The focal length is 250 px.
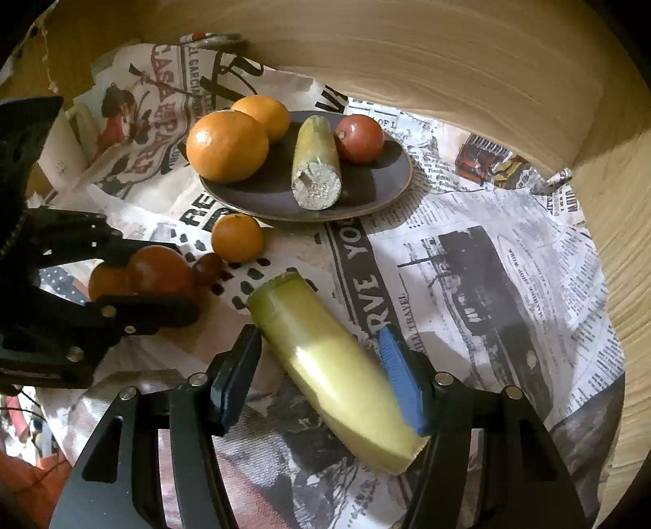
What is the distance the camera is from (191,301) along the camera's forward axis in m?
0.115

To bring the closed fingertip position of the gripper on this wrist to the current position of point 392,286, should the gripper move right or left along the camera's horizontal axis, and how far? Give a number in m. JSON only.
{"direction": "right", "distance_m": 0.047}

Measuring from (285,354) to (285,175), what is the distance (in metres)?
0.157

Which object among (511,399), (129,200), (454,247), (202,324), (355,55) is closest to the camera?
(511,399)

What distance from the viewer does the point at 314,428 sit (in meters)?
0.104

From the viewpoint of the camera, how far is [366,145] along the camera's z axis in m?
0.198

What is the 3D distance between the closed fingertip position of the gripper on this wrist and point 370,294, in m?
0.046

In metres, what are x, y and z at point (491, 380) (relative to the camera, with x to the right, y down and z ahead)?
(0.106, 0.068, 0.116)

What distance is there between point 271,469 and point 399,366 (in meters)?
0.078

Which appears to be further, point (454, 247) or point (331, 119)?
point (331, 119)

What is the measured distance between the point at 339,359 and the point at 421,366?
3.5 cm

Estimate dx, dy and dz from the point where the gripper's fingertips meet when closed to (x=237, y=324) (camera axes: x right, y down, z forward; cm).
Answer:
(-4.7, -0.5, 0.8)

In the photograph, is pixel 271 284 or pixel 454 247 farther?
pixel 454 247

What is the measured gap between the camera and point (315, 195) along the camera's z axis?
0.167 m

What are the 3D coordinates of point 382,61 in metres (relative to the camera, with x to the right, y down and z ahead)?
(0.080, -0.259, 0.225)

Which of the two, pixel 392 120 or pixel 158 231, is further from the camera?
pixel 392 120

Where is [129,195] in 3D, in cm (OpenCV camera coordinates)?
(-20.3, -8.0, 20.7)

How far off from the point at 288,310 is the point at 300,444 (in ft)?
0.218

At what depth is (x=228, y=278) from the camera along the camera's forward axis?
0.506 ft

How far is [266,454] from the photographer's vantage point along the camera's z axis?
0.310 feet

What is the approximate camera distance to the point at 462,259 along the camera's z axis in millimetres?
170

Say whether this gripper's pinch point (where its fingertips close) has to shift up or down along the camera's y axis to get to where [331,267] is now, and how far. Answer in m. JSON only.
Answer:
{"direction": "up", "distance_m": 0.038}

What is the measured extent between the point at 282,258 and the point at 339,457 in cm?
12.3

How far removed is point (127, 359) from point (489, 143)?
0.426m

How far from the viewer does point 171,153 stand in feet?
0.798

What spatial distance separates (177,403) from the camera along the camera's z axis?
61mm

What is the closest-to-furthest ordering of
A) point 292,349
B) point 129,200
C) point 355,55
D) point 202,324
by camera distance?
point 292,349 → point 202,324 → point 129,200 → point 355,55
